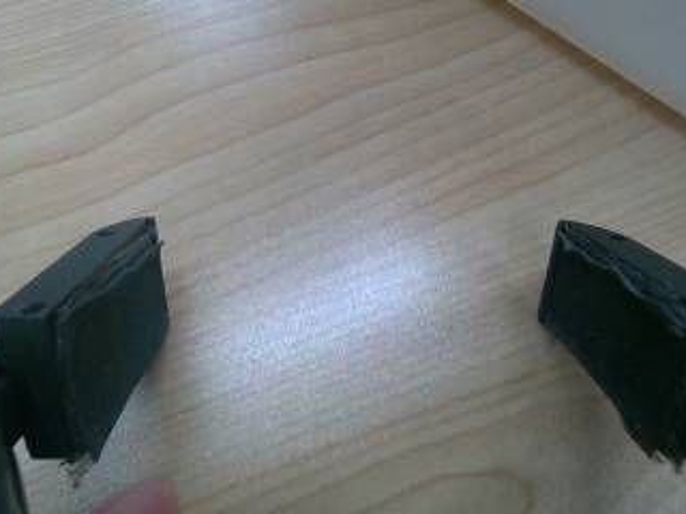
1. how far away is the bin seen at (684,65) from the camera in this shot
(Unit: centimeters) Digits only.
13.6
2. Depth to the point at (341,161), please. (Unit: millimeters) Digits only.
135
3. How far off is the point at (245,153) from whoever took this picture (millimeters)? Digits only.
135
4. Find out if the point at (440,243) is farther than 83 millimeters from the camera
Yes.
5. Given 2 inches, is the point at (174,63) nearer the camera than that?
No.
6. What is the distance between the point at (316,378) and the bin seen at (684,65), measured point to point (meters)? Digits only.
0.135
